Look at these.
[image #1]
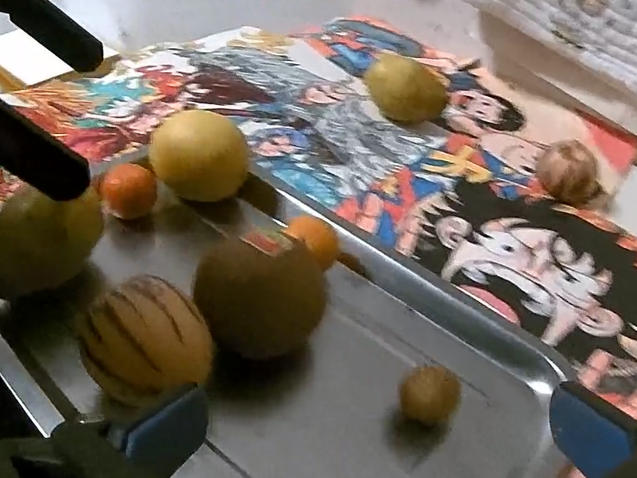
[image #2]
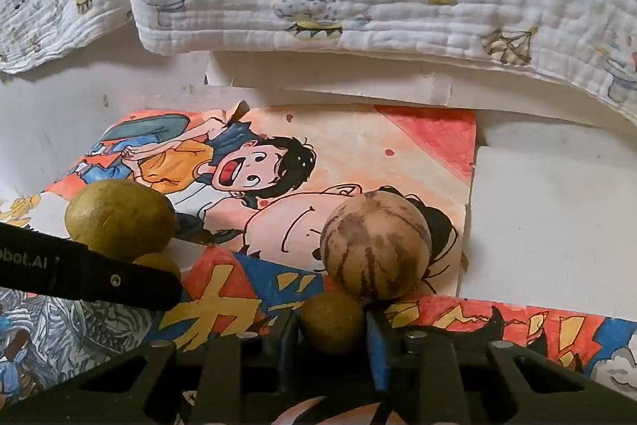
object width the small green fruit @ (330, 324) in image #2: 24 millimeters.
